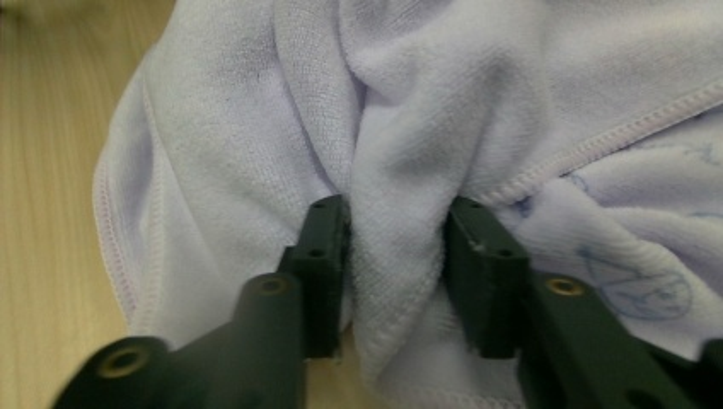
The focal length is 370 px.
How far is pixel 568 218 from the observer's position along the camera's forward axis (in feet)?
0.30

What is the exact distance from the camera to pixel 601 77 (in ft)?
0.32

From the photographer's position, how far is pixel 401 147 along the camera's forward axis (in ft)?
0.30

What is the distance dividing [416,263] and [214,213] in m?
0.06

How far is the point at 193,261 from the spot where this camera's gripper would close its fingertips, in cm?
6.3

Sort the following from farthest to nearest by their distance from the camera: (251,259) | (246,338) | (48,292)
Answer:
(48,292), (251,259), (246,338)

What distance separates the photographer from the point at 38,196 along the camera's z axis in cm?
18.8

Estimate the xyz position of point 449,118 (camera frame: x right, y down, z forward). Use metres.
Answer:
(0.021, -0.020, 0.088)

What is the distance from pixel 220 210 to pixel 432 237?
0.198 ft

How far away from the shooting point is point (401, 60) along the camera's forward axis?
0.10 metres

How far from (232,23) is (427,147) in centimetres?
6.4

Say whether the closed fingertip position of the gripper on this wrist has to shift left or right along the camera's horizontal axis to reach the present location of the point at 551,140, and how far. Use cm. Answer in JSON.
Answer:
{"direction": "right", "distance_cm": 4.3}

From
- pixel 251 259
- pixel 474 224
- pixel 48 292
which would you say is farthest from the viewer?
pixel 48 292

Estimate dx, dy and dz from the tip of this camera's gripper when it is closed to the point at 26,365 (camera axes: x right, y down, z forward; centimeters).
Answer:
(-13.9, 5.6, 3.1)

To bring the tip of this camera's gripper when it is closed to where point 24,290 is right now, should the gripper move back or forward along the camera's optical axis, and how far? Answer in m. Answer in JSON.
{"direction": "forward", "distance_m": 0.048}

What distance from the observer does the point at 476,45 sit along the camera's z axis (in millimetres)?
88

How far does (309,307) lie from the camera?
7.5cm

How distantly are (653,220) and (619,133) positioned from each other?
25 millimetres

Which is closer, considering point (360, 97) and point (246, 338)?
point (246, 338)

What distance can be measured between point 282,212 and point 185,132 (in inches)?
1.38

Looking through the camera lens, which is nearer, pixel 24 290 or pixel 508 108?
pixel 508 108

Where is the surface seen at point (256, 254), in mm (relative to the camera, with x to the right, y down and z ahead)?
(-30, 15, 107)

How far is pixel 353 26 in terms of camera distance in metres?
0.10

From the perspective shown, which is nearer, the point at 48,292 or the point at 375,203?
the point at 375,203

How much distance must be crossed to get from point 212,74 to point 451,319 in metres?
0.09

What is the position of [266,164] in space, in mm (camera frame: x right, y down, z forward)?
(-26, -11, 102)

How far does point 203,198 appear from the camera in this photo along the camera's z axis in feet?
0.35
